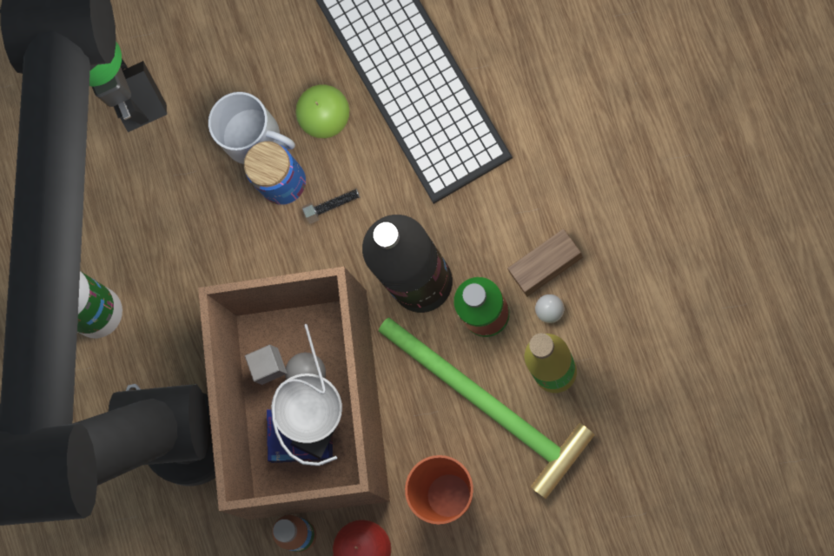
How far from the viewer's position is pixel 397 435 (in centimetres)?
262.5

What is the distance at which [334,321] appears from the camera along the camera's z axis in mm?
2668

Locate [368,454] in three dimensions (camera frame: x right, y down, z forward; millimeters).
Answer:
(-63, 233, 2486)

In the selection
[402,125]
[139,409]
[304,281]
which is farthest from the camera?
[402,125]

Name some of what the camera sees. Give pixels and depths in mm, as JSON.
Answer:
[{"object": "mug", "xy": [243, 125], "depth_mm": 2743}, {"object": "ball", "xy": [549, 308], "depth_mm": 2588}]

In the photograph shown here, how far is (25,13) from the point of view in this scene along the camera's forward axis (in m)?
2.207

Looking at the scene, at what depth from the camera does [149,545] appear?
2647 millimetres

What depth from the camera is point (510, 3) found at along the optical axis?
107.22 inches

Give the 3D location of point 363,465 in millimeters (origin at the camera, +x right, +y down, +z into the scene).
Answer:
(-69, 243, 2452)

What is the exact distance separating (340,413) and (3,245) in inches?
23.43

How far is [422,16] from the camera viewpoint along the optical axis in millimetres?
2725

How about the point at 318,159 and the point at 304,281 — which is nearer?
the point at 304,281

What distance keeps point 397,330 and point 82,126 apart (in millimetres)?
628

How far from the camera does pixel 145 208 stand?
108.08 inches

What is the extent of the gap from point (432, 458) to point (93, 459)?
59.9 centimetres

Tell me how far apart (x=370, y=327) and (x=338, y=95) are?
1.092 feet

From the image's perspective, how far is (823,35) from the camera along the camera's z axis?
2646 millimetres

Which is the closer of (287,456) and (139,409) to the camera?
(139,409)
